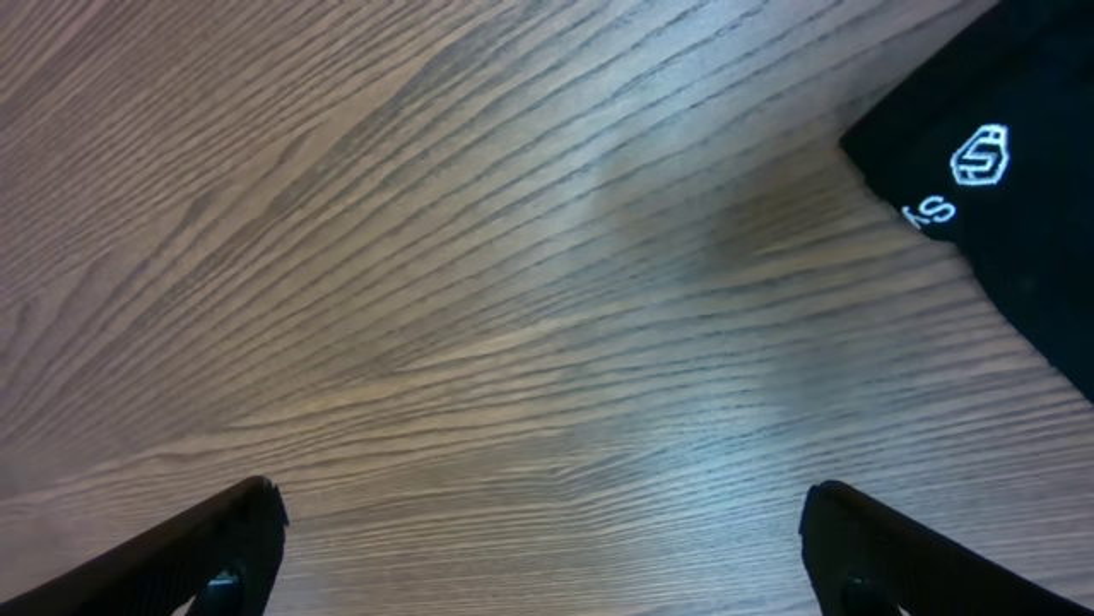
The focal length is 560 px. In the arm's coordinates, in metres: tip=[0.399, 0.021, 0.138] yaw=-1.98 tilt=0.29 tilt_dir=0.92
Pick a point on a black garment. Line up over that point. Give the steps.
Black garment: pixel (970, 148)
Where the gripper would land: (643, 269)
Gap right in the image ≈ 0.096 m
Gap up in the image ≈ 0.053 m
Image right, in the arm's axes = (cos(yaw), sin(yaw)) = (cos(-1.98), sin(-1.98)) = (-0.398, -0.917)
Image up, in the arm's axes = (-sin(yaw), cos(yaw)) = (0.917, -0.398)
Move = gap right × image right + gap up × image up = 0.096 × (-0.398, -0.917) + 0.053 × (0.917, -0.398) = (0.010, -0.109) m
New position = tip + move = (0.399, 0.021) + (0.010, -0.109) = (0.409, -0.088) m
Length of the move = √(0.010² + (-0.109)²) = 0.109 m
Lined up already (within 0.02 m)? 0.109 ≥ 0.02, so no
